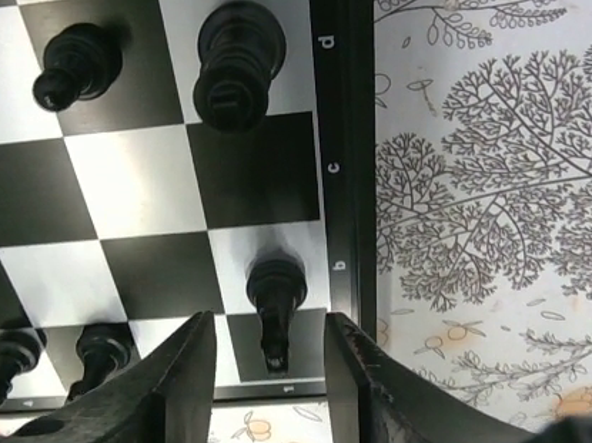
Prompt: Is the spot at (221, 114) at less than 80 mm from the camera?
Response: No

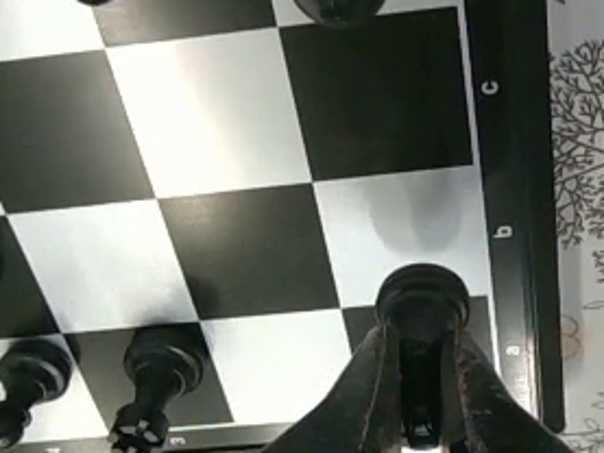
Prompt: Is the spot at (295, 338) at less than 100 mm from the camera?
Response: No

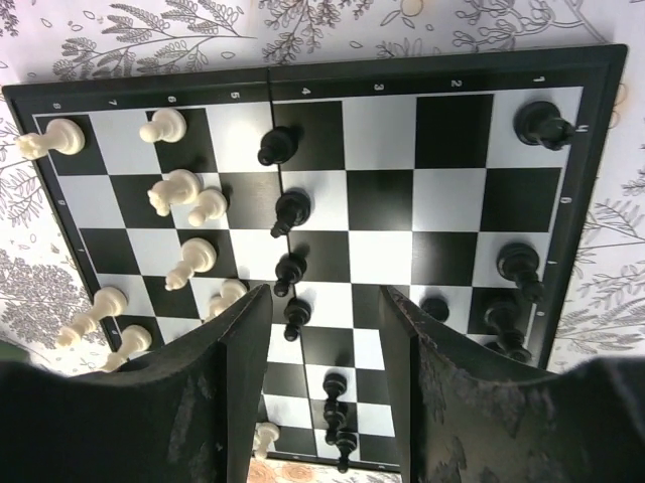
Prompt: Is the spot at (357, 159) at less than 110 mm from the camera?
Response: No

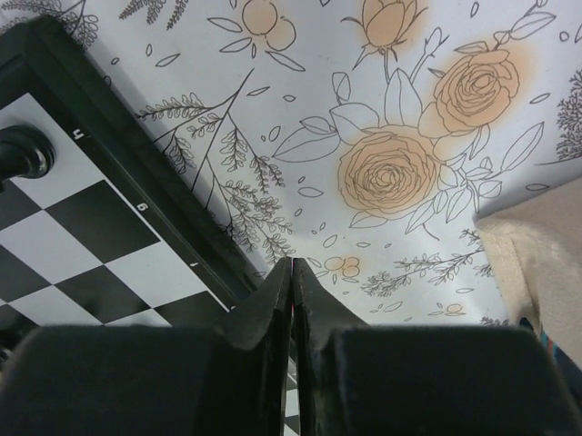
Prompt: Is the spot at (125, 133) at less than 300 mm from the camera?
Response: Yes

